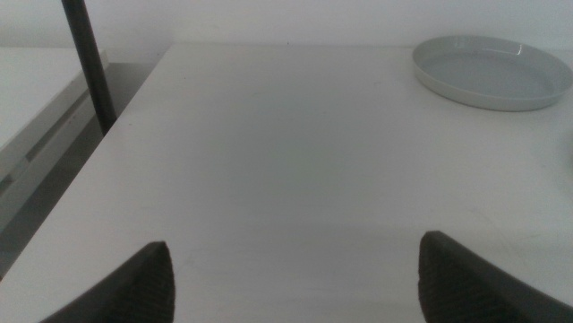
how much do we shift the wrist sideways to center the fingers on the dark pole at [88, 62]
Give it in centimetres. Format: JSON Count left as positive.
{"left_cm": 19.3}
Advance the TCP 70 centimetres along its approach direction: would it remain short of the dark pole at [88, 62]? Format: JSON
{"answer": false}
